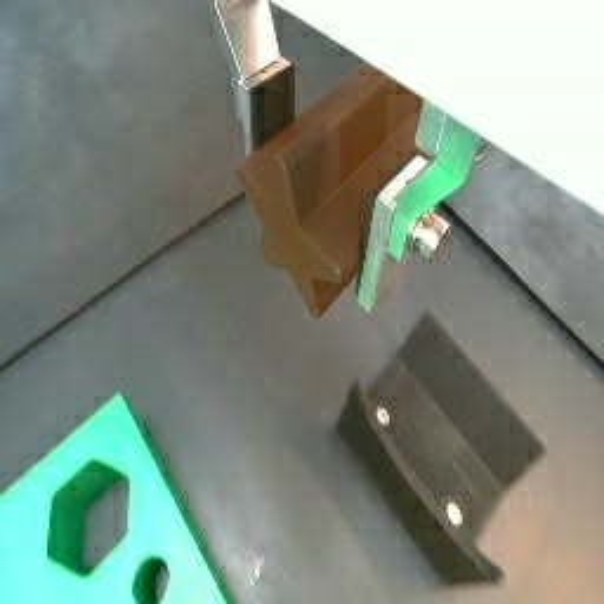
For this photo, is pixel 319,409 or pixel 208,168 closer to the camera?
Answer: pixel 319,409
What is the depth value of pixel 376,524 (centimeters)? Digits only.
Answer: 28.7
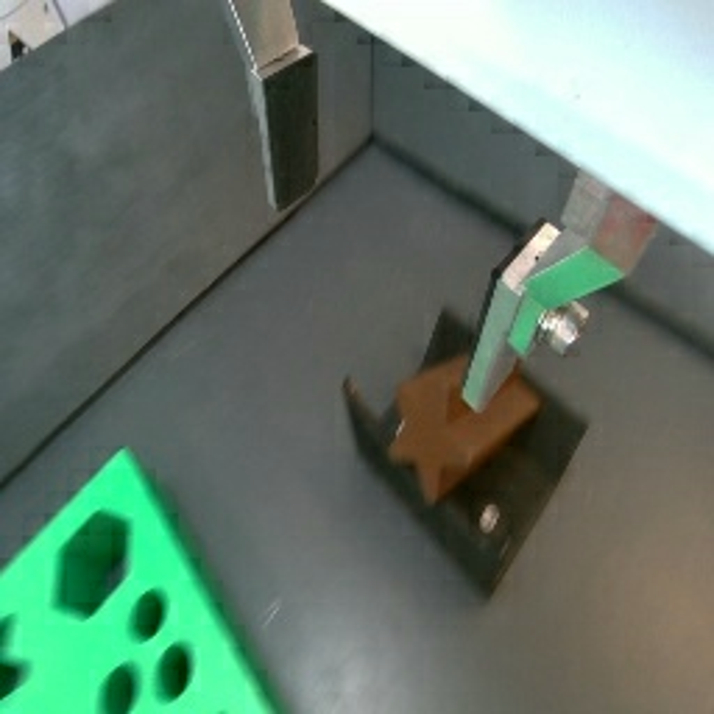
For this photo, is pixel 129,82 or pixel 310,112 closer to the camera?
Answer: pixel 310,112
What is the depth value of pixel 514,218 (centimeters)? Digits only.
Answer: 41.0
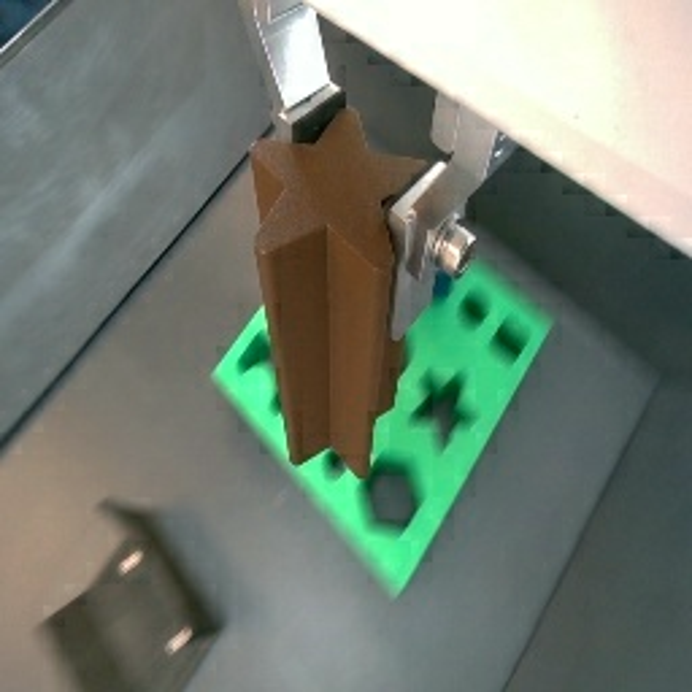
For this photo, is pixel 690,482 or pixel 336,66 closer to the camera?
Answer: pixel 690,482
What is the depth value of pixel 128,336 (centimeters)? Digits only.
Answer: 49.1
